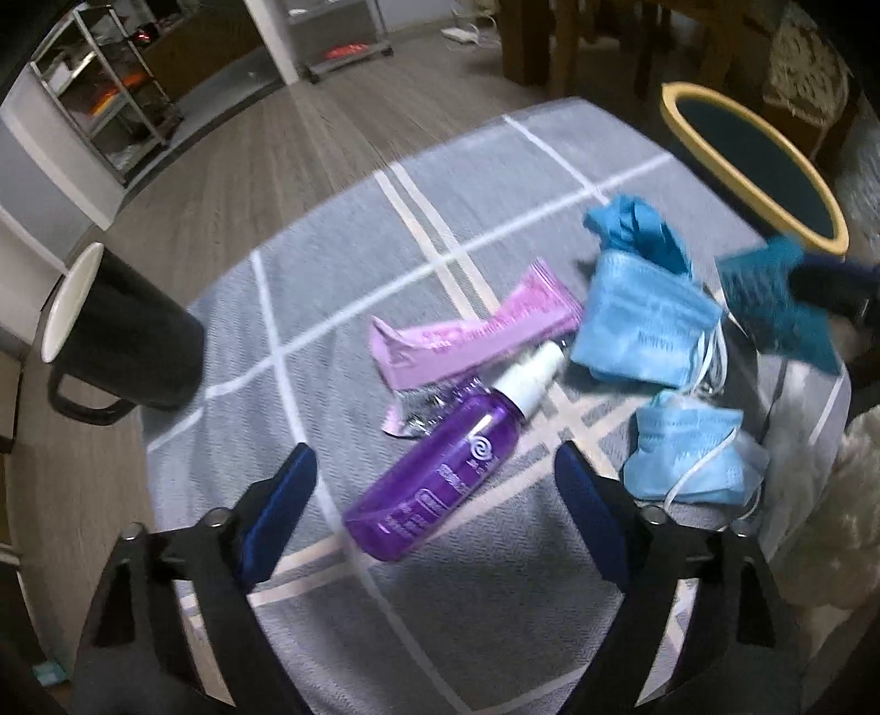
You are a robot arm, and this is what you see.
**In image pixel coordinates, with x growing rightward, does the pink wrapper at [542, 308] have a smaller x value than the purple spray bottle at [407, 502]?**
No.

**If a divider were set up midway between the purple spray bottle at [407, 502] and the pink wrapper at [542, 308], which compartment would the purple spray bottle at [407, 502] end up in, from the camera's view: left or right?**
Left.

